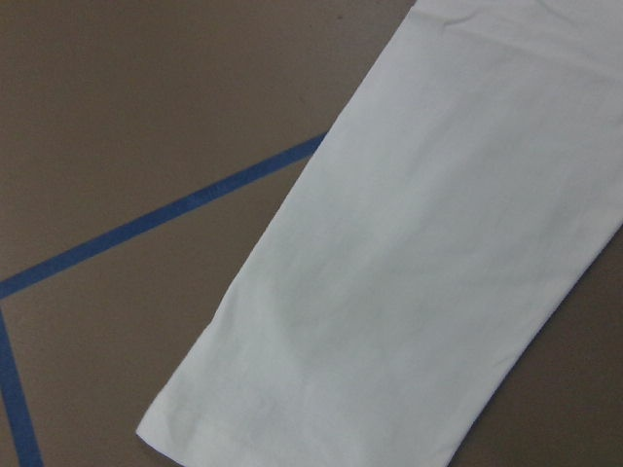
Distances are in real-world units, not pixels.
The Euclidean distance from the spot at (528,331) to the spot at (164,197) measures 0.208 meters.
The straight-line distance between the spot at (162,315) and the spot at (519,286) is 0.185 meters.
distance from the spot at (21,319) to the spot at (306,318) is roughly 0.150 meters
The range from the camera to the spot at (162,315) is 0.237 meters.
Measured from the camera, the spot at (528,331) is 0.225 meters away.
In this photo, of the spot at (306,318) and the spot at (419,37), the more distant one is the spot at (419,37).
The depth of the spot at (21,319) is 0.238 meters.
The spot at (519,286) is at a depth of 0.231 meters.
